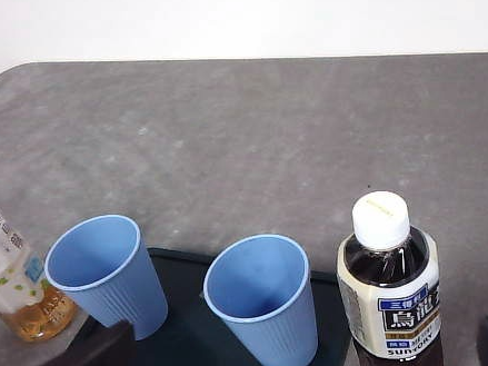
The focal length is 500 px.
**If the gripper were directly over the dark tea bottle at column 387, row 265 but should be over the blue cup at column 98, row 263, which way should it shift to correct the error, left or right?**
Left.

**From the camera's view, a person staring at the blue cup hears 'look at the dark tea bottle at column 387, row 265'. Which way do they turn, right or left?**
Right.

